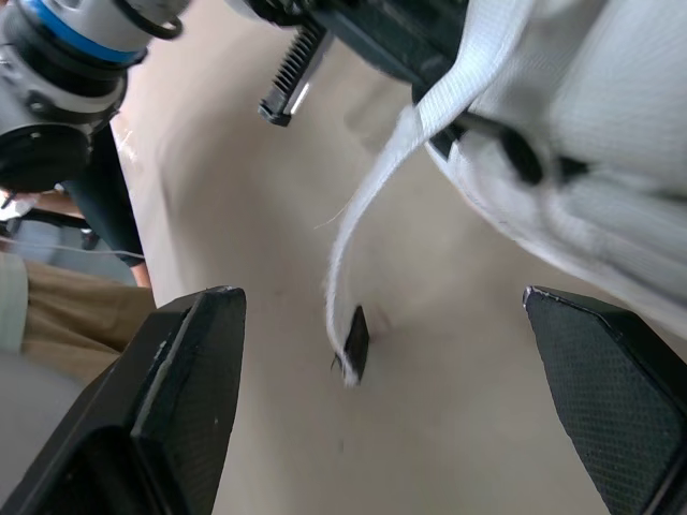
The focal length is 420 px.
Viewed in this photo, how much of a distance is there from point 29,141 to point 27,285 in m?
0.700

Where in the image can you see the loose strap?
[370,182]

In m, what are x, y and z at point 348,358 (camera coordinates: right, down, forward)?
(0.001, 0.035, 0.147)

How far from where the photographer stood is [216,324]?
7.7 cm

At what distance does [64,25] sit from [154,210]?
5.45 inches

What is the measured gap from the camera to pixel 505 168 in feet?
0.286

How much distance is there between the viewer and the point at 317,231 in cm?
19.1

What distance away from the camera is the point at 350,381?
0.499ft

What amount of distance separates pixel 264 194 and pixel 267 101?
63 millimetres

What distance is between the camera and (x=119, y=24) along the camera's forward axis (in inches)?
8.27

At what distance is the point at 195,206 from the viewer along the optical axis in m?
0.279

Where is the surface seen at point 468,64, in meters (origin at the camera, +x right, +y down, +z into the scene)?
(0.022, -0.035, 0.075)

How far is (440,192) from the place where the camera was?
0.153 m

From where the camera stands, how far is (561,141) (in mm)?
75

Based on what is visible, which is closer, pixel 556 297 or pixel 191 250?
pixel 556 297

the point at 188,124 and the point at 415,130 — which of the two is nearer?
the point at 415,130

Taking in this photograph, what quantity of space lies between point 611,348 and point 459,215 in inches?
3.19

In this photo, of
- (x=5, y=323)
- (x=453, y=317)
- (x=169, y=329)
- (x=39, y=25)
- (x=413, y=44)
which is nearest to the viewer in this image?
(x=169, y=329)
